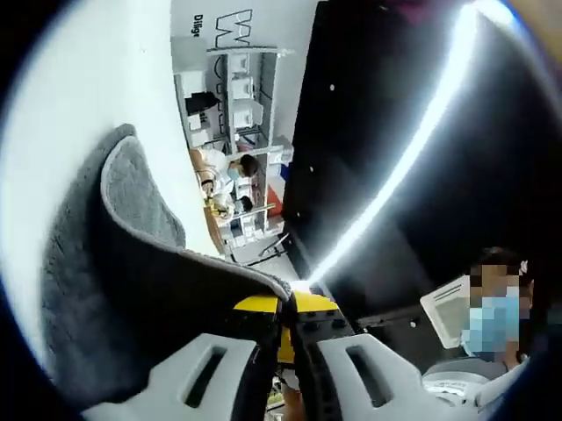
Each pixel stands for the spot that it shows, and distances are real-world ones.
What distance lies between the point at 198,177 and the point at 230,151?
1.66 metres

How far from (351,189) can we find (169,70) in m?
2.79

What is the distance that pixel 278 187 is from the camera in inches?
189.96

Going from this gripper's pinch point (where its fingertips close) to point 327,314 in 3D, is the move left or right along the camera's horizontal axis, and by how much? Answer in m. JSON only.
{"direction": "right", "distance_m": 0.023}

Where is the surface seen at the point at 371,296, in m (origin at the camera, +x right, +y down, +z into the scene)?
(1.746, 1.715, 3.155)

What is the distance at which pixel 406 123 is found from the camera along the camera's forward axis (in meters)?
1.58

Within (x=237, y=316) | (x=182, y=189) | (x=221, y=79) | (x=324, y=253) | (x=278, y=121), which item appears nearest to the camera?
(x=237, y=316)

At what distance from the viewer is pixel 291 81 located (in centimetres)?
258.3

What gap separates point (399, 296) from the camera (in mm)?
2450

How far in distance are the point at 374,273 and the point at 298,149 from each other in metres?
2.86

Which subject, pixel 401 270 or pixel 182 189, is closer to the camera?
pixel 182 189

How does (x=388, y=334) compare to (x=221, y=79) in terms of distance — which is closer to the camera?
(x=221, y=79)

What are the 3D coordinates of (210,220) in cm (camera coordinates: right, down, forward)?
(-52.0, 6.9, 123.7)

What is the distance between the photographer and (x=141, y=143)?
246mm

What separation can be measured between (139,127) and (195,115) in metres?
2.42

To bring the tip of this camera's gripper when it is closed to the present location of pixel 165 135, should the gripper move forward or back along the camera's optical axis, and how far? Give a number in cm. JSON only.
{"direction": "forward", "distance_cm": 33.6}

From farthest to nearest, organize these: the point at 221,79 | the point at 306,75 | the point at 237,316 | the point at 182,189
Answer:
1. the point at 306,75
2. the point at 221,79
3. the point at 182,189
4. the point at 237,316

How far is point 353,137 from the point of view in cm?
237.6

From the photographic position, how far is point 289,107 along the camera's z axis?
3.04 m

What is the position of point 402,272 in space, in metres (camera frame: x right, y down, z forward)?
(1.822, 0.948, 2.318)

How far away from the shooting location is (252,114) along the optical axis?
7.288 ft

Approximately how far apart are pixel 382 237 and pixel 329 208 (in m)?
1.22

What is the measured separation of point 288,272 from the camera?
5.79 metres

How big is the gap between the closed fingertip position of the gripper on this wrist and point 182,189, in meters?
0.62

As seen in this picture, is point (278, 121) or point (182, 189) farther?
point (278, 121)

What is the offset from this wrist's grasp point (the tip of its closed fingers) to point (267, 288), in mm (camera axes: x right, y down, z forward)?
(-8, -3, -18)

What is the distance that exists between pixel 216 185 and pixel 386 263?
2.72 m
